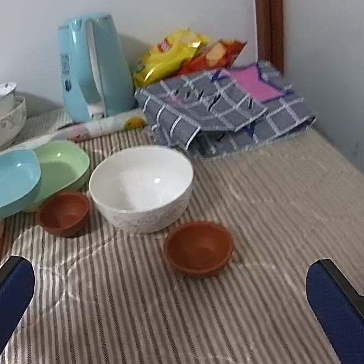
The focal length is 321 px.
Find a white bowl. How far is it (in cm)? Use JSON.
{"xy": [141, 189], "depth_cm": 41.0}
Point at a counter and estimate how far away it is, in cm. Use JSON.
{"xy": [269, 334], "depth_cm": 25.5}
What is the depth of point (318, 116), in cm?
66.9
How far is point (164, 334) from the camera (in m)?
0.269
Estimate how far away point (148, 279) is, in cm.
32.1
